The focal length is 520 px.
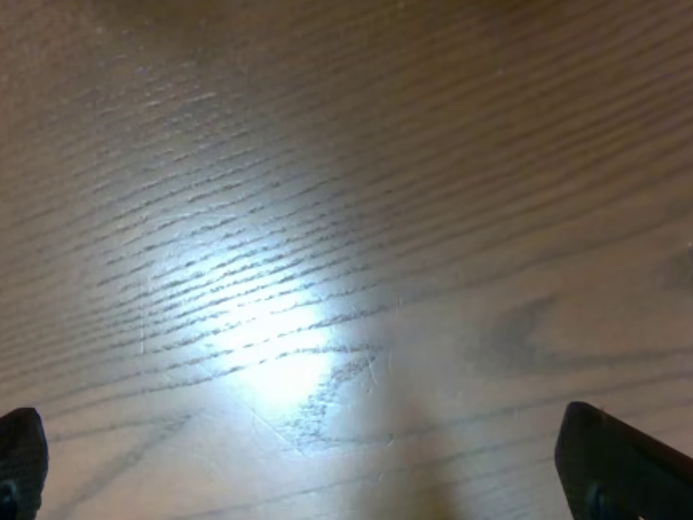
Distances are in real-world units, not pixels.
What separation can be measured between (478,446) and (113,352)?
0.554 feet

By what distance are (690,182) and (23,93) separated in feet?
0.78

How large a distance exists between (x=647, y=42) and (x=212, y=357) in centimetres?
19.3

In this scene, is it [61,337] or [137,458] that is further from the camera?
[137,458]

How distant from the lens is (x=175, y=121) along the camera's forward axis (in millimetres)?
170

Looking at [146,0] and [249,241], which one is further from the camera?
[249,241]

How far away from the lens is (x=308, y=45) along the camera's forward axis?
0.17 m

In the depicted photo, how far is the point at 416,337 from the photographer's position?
218mm

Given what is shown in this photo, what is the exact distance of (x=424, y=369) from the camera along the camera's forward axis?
0.740 feet

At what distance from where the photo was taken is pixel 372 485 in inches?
9.84

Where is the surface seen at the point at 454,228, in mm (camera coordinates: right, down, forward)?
(40, -12, 200)

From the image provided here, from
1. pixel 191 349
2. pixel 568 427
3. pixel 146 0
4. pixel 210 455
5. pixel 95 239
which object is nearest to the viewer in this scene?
pixel 568 427

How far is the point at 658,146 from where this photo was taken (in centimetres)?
19.7

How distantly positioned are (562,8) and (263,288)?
139 mm

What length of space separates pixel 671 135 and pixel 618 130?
0.02 meters

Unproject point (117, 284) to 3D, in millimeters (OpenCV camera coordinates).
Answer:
(-87, 10, 191)

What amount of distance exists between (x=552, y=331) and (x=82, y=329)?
0.629 feet

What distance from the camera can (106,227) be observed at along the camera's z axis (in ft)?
0.59

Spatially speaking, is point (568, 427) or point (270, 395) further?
point (270, 395)

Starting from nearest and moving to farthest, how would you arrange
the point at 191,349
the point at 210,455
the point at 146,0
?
1. the point at 146,0
2. the point at 191,349
3. the point at 210,455

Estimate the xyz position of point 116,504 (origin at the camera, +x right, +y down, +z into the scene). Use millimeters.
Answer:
(-109, 116, 236)

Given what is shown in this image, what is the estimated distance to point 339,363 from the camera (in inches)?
8.60

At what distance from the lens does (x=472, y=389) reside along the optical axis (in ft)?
0.76
